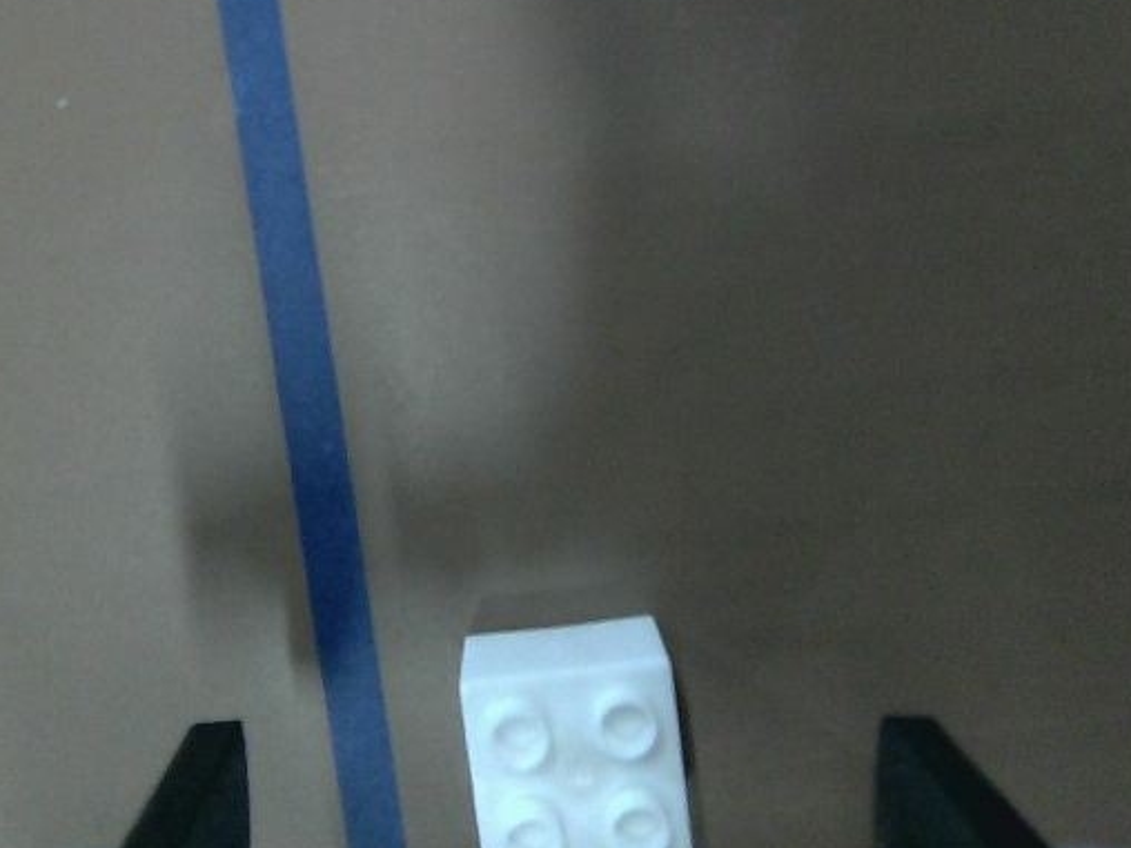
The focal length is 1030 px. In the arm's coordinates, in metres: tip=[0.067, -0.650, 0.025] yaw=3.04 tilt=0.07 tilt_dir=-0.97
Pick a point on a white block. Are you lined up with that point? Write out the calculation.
White block: at (566, 708)
Spot straight below the gripper: (566, 723)
Offset right in the picture ≈ 0.000 m
Offset up in the picture ≈ 0.002 m
Picture right, in the arm's axes = (cos(yaw), sin(yaw)) = (cos(3.04), sin(3.04)) = (-0.995, 0.101)
Picture up, in the arm's axes = (-sin(yaw), cos(yaw)) = (-0.101, -0.995)
Move = offset right × picture right + offset up × picture up = 0.000 × (-0.995, 0.101) + 0.002 × (-0.101, -0.995) = (0.000, -0.002) m
Goal = tip + move = (0.067, -0.650) + (0.000, -0.002) = (0.067, -0.652) m
Length of the move = √(0.000² + (-0.002)²) = 0.002 m
Lined up (within 0.02 m)? 0.002 < 0.02, so yes
